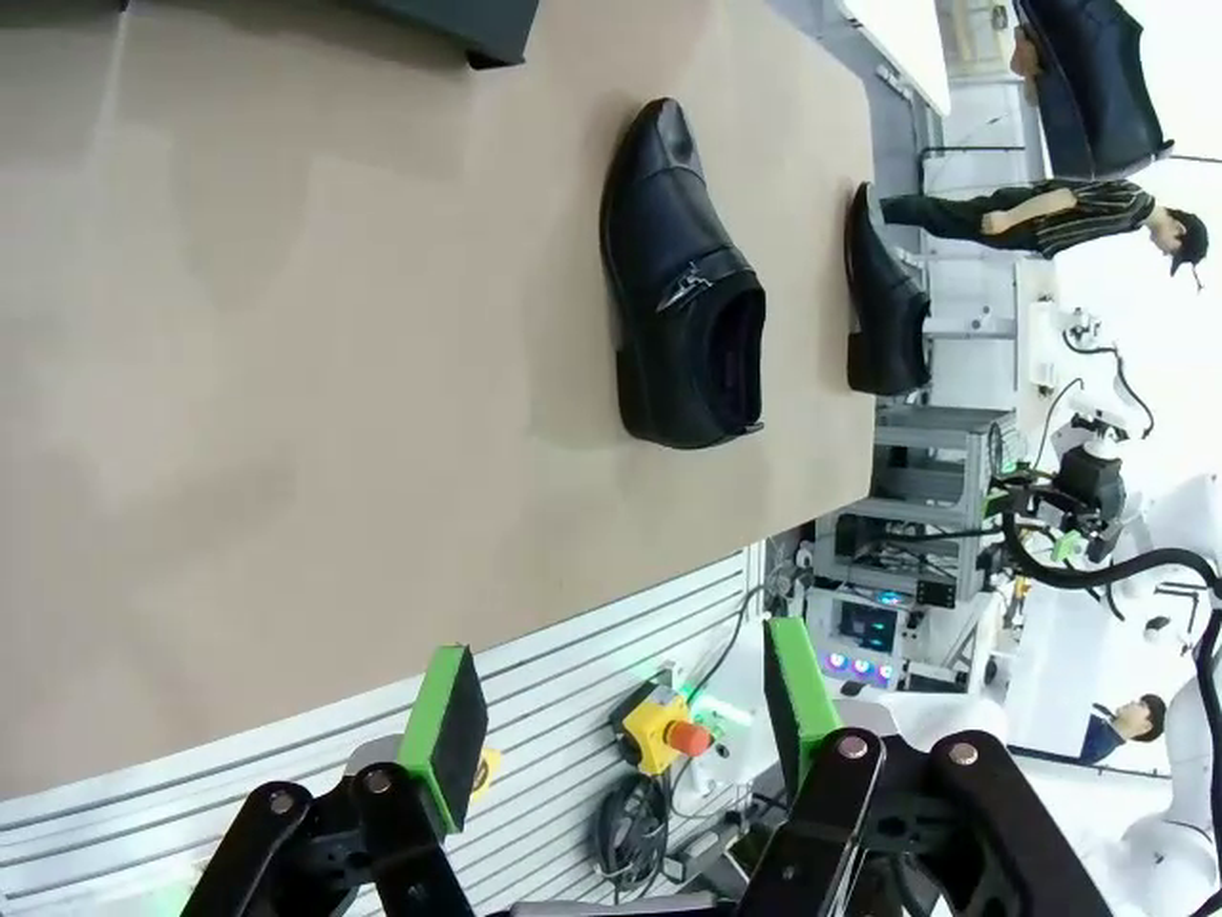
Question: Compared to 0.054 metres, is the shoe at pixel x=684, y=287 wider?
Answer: yes

